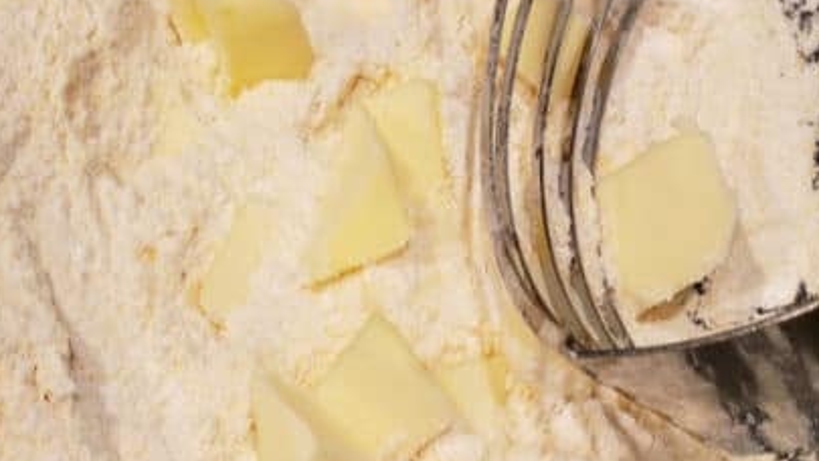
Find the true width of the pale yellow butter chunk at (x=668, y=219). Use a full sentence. Width-wise, the pale yellow butter chunk at (x=668, y=219) comes in at 22 mm.
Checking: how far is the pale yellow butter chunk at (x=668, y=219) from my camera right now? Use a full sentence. The pale yellow butter chunk at (x=668, y=219) has a depth from the camera of 304 mm.
